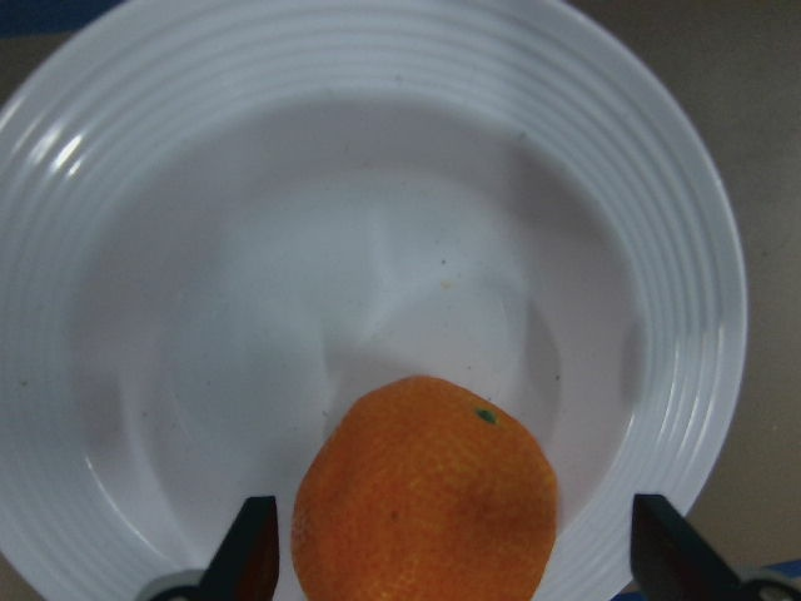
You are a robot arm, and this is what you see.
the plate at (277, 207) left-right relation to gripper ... left
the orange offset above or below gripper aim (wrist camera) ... up: 1.3 centimetres
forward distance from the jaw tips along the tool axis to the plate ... 1.7 centimetres
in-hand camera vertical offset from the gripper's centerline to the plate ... up: 8.4 centimetres
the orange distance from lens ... 13.9 centimetres
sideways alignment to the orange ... left: 0.7 centimetres
